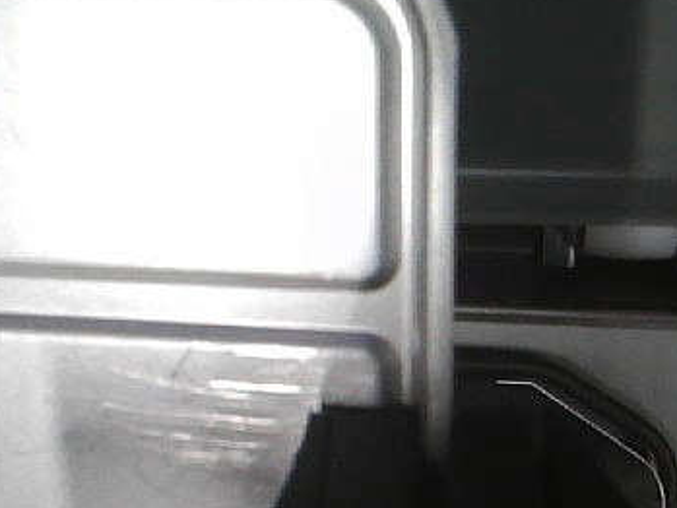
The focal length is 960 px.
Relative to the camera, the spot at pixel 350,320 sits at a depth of 110 mm.
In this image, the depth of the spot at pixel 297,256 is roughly 108 mm.
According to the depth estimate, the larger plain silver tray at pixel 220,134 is 104 mm from the camera.
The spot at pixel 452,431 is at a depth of 114 mm.
